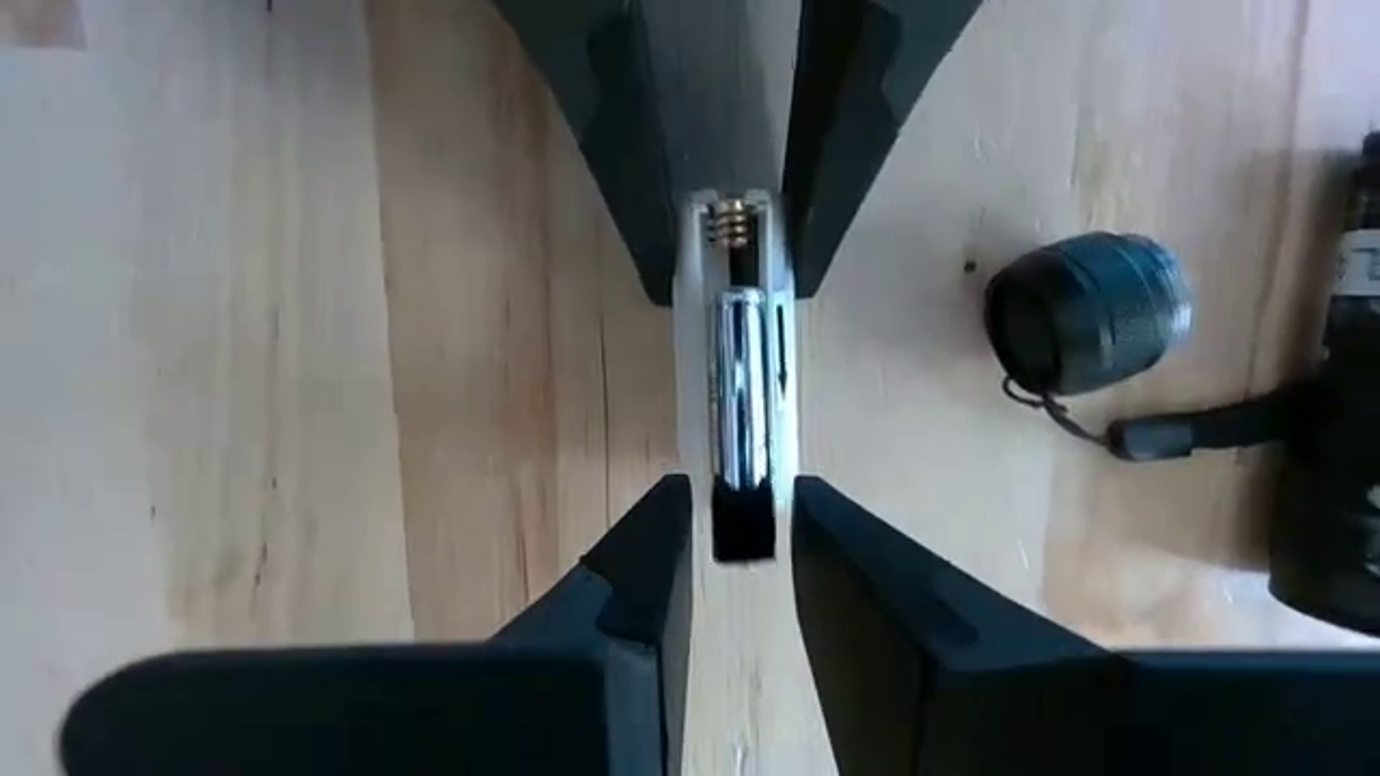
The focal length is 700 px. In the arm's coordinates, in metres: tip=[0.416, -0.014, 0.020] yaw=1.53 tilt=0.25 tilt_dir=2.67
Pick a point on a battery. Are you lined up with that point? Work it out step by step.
Battery: pixel (749, 410)
Going straight down, the gripper lands at: (752, 503)
Gap right in the image ≈ -0.001 m
Gap up in the image ≈ 0.015 m
Image right, in the arm's axes = (cos(yaw), sin(yaw)) = (cos(1.53), sin(1.53)) = (0.041, 0.999)
Image up, in the arm's axes = (-sin(yaw), cos(yaw)) = (-0.999, 0.041)
Move = gap right × image right + gap up × image up = -0.001 × (0.041, 0.999) + 0.015 × (-0.999, 0.041) = (-0.015, 0.000) m
Goal = tip + move = (0.416, -0.014) + (-0.015, 0.000) = (0.401, -0.014) m
Distance to move = √((-0.015)² + 0.000²) = 0.015 m
Lined up (within 0.02 m)? 0.015 < 0.02, so yes
